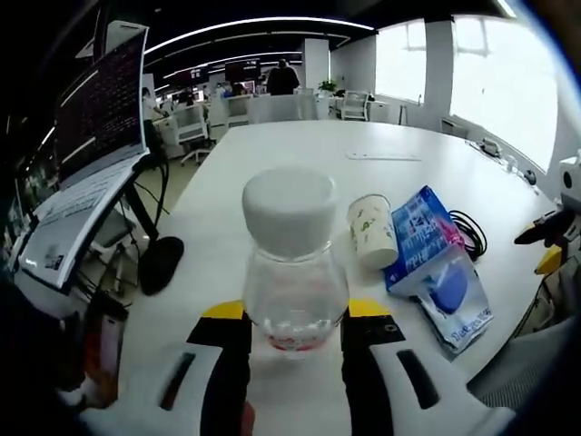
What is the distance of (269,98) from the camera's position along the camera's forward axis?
0.957 m

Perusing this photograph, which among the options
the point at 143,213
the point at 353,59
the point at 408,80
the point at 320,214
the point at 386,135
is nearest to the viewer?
the point at 320,214

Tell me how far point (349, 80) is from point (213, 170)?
562.4 centimetres

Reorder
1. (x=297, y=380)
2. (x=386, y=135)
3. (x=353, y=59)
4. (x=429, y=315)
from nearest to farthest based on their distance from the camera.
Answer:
(x=297, y=380), (x=429, y=315), (x=386, y=135), (x=353, y=59)

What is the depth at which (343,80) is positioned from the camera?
462.4 centimetres

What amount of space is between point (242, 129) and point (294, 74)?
1.953m

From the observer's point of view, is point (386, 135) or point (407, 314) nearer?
point (407, 314)

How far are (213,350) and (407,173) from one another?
546 millimetres

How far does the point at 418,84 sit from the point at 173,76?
433.5 centimetres

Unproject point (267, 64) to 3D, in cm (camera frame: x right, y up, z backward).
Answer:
(-83.8, 440.4, -419.9)

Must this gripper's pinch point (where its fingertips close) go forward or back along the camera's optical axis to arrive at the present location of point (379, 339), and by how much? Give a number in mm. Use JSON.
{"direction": "back", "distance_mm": 63}

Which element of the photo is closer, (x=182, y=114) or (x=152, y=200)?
(x=152, y=200)

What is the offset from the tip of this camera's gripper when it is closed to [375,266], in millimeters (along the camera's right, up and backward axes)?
(101, -12, -94)

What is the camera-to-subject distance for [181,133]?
222.9 centimetres

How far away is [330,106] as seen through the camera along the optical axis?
119.26 inches

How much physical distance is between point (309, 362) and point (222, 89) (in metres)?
3.771

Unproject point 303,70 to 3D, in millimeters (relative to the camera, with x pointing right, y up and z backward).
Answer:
(207, 4155, -4291)

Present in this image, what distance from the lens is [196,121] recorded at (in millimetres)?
2238

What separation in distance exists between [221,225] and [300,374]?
25.4 centimetres

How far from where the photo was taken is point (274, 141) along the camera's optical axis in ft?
2.180

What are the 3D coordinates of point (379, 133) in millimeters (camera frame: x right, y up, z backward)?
(402, 402, -798)

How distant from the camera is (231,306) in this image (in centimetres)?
9.5

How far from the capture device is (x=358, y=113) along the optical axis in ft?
9.442

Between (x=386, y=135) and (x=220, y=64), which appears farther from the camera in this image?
(x=220, y=64)

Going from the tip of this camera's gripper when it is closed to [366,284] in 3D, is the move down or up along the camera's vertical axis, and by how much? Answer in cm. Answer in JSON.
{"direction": "down", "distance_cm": 3.3}

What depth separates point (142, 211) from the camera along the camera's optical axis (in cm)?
36.7

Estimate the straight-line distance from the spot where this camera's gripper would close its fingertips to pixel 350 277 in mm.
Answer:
124
